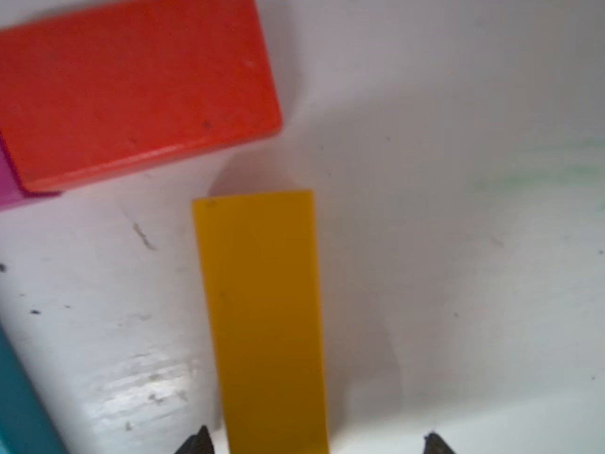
sideways and up-down TCP shift to the stem yellow block at pixel (248,329): 1.5 cm to the left, then 4.2 cm up
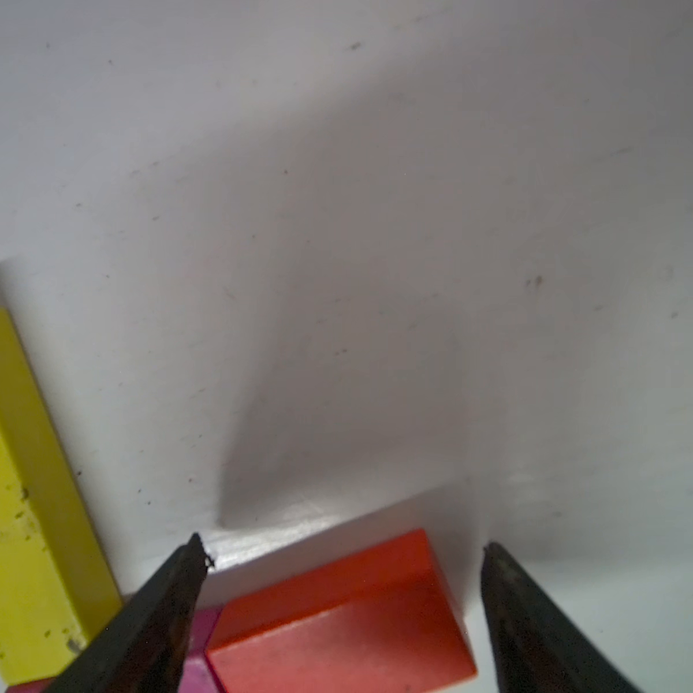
sideways and up-down TCP shift to the orange block at pixel (357,626): 0.6 cm to the right, then 0.8 cm down
